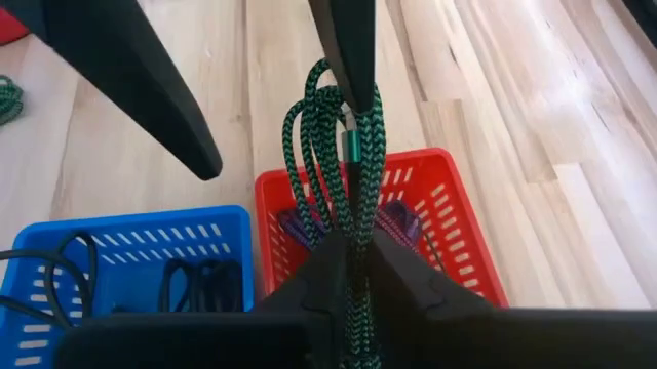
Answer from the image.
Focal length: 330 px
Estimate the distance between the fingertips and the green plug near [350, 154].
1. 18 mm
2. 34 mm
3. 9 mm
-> 2
